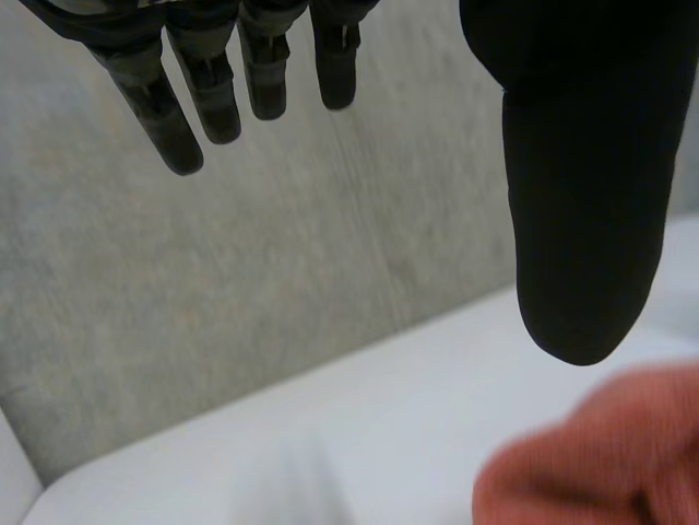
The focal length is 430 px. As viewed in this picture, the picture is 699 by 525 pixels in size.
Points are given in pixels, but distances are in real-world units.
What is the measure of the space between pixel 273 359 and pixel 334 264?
0.175m

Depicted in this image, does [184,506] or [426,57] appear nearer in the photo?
[184,506]

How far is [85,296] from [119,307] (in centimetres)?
4.5

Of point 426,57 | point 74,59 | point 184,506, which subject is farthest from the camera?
point 426,57

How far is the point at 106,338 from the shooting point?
1.949 ft

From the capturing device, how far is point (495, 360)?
54.6cm

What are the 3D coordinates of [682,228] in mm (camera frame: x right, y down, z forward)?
(607, -70, 777)

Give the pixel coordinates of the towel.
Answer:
(601,461)

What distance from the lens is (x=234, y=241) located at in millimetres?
624

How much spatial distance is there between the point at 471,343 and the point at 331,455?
0.844 ft

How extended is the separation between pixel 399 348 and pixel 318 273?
168 millimetres

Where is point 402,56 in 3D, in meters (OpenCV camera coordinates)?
(0.080, -0.322, 0.656)

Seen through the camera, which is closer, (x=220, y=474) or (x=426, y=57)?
(x=220, y=474)

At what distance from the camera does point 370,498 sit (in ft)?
1.270

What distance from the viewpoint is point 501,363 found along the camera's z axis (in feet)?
1.750

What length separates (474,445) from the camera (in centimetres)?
41.4

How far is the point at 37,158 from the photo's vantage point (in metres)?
0.544

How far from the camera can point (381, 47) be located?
2.116 ft
